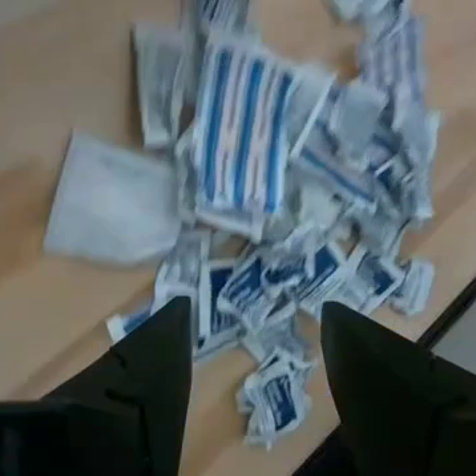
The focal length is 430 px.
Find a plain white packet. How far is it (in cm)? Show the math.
Location: (115, 221)
Edges: (56, 191), (180, 222)
Span in the image = sqrt((180 - 56)^2 + (222 - 191)^2) = 128 px
Real span: about 6.3 cm
Depth = focal length * real span / span in the image = 430 * 6.3 / 128 = 21.2 cm
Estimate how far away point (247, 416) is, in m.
0.28
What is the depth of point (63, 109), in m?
0.20
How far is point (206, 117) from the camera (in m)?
0.22
